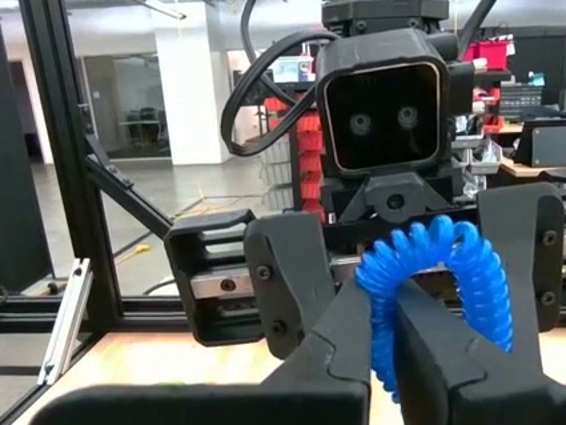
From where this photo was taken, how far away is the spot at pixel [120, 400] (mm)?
roughly 36 mm
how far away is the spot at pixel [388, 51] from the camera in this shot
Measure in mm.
roughly 148 mm
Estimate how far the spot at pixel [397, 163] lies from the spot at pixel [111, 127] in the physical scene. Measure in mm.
roughly 5625 mm
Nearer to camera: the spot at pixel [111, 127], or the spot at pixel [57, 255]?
the spot at pixel [57, 255]
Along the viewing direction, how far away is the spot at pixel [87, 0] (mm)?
roughly 4998 mm
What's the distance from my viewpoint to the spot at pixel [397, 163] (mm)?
roughly 169 mm
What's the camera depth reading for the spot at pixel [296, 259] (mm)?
roughly 142 mm
